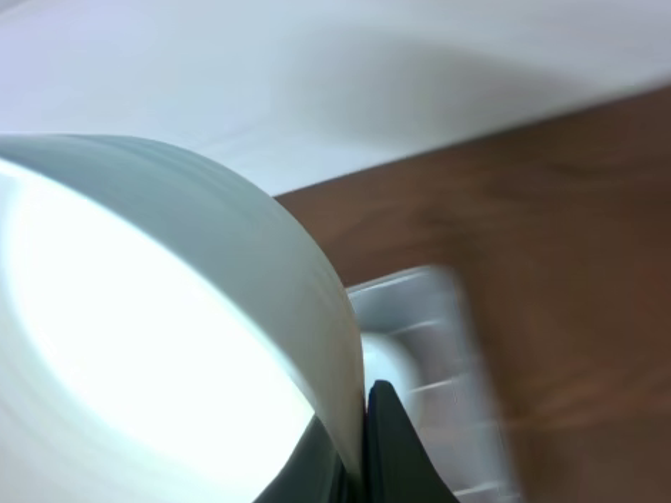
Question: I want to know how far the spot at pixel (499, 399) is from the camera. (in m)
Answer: Roughly 0.466 metres from the viewpoint.

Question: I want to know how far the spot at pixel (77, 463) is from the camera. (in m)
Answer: Roughly 0.136 metres from the viewpoint.

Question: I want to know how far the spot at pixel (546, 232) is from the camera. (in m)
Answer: Roughly 0.507 metres from the viewpoint.

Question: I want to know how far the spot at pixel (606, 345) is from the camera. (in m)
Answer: Roughly 0.446 metres from the viewpoint.

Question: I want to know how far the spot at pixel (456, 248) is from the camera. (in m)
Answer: Roughly 0.540 metres from the viewpoint.

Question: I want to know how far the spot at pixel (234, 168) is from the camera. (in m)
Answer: Roughly 0.547 metres from the viewpoint.

